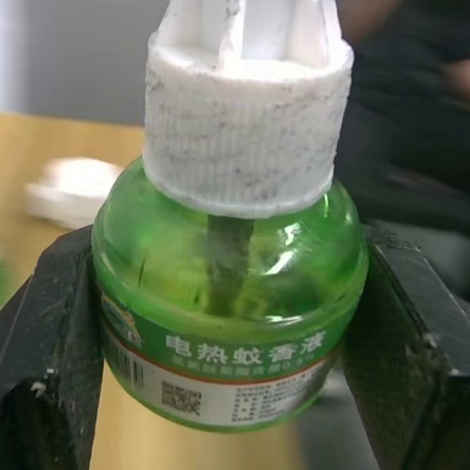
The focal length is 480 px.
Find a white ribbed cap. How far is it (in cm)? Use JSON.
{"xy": [250, 60], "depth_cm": 5.7}
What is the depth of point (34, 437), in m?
0.059
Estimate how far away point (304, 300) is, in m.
0.064
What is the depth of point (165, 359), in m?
0.067
